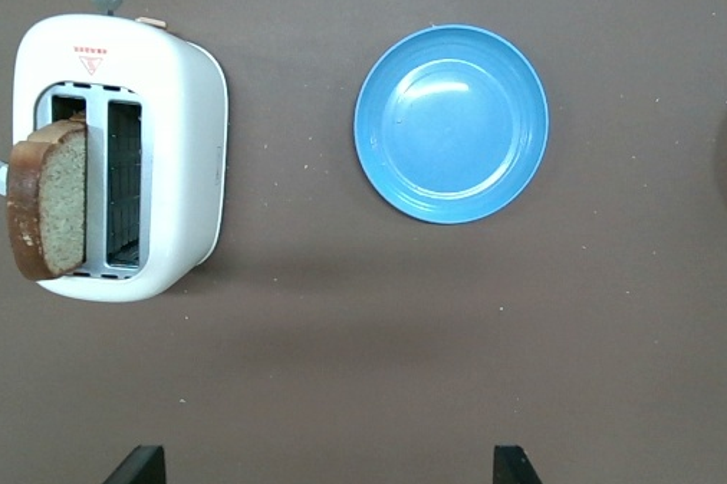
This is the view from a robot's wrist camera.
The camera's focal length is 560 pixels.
(1) How is the top bread slice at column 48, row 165 positioned relative to the gripper's fingertips? Answer with x, y, z in inches, where the camera axes are x forward, y right, z up.
Solution: (7.9, -7.9, 4.6)
(2) Find x, y, z, in inches, such that the toaster is at the fingertip point plus (x, y, z) along the camera axes x forward, y right, z up.
Solution: (9.9, -6.0, 7.1)
